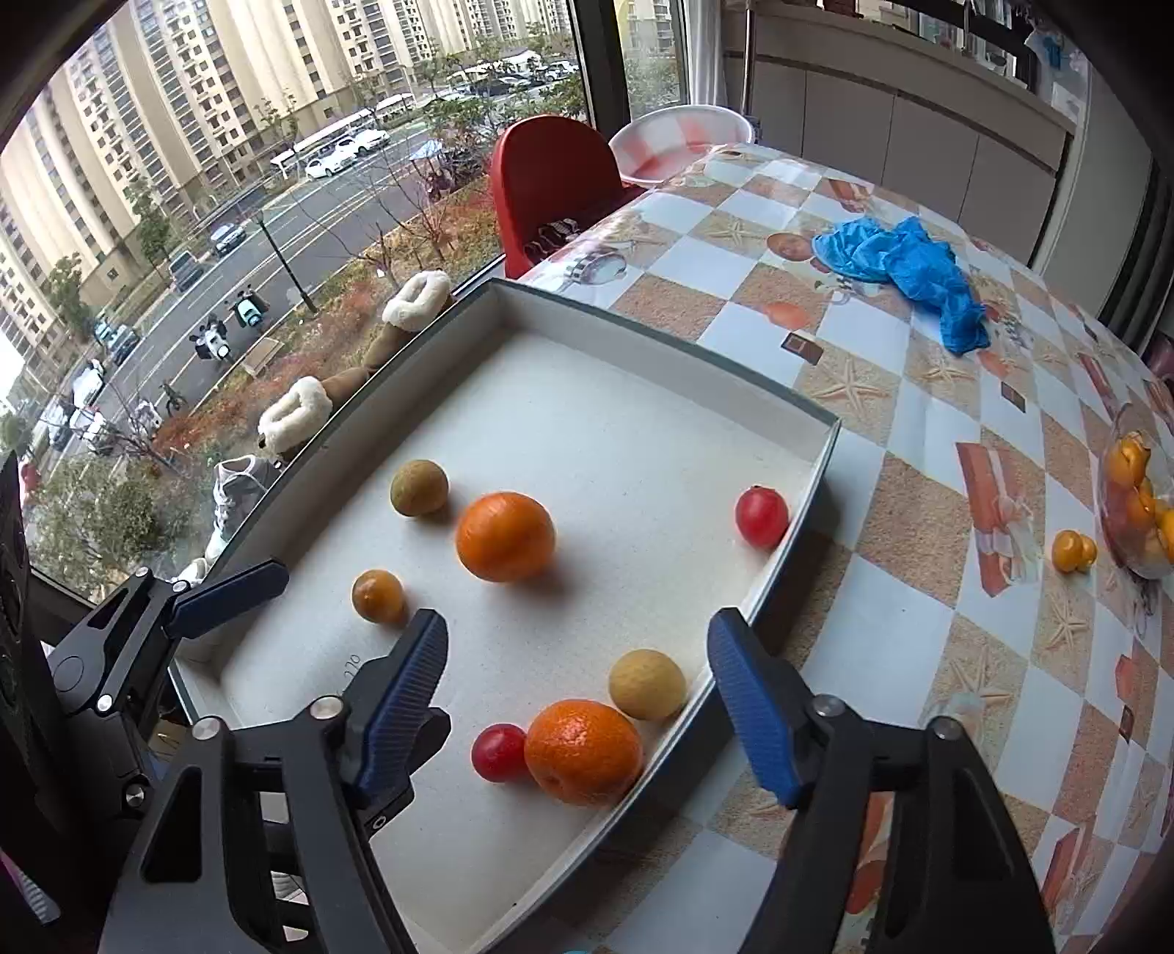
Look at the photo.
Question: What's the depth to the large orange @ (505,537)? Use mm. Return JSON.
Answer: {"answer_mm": 160}

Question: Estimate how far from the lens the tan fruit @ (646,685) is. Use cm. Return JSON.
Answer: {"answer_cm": 14}

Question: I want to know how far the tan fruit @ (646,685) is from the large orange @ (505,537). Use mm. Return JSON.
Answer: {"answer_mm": 71}

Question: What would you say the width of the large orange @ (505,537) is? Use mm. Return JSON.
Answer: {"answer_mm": 38}

